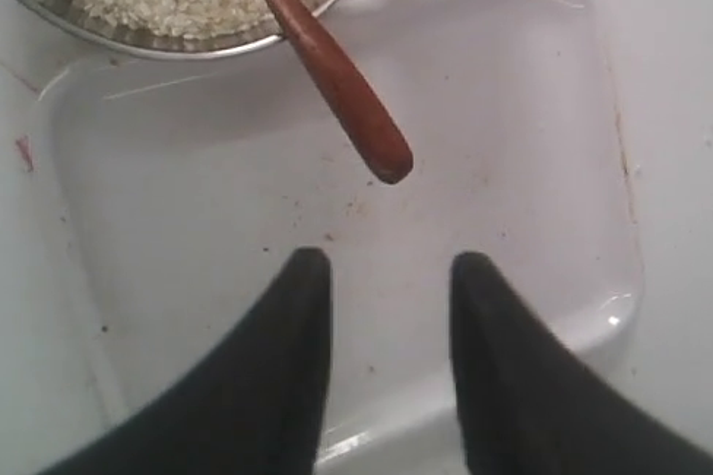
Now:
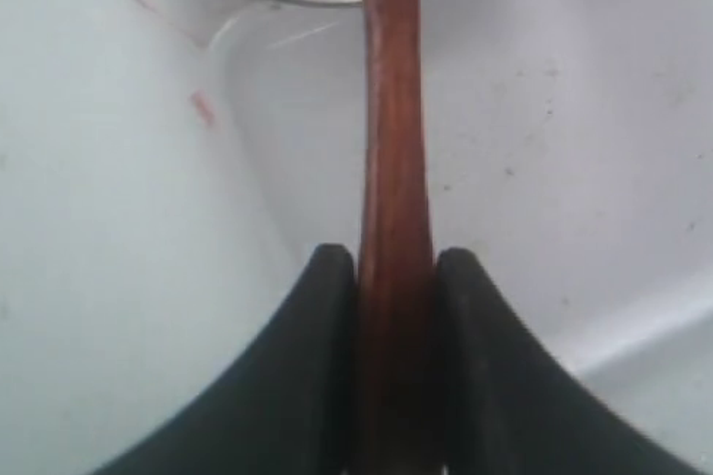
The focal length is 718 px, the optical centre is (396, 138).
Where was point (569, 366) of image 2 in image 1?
[376, 428]
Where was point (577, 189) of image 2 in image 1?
[393, 256]
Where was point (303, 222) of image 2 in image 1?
[119, 273]
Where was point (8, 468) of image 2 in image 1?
out of view
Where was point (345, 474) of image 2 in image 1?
moved
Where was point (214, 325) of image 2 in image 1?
[11, 374]
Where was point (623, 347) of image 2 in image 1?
[428, 411]
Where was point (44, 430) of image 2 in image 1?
out of view
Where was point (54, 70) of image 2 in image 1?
out of view
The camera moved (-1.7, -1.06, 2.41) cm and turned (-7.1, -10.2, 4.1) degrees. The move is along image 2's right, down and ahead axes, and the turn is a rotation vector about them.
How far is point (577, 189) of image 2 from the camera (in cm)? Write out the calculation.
Same point in image 1: (393, 256)
Lens distortion: small
With the camera's turn undone = (393, 256) rotated by (7.1, 10.2, -4.1) degrees = (527, 162)
Shift in x = 527 − 577 = -50 px
Pixels from centre = 527 − 396 = 131 px
Depth = (focal length × move right − pixels from centre × move ahead) / shift = (718 × (-1.7) − 131 × 2.41) / (-50) = (-1220.6 − 315.71) / (-50) = -1536.31 / (-50) = 30.7 cm
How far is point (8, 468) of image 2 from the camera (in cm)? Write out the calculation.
Same point in image 1: out of view, so can't triangulate
Depth ≈ 26.1 cm
